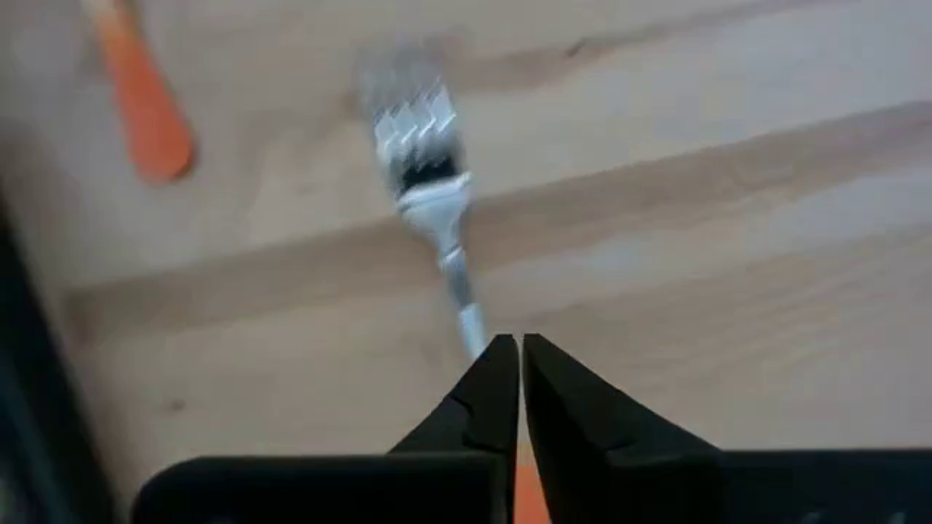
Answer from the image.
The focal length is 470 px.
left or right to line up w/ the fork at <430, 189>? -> left
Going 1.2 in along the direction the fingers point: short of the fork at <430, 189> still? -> yes
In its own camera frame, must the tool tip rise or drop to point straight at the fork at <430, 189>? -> up
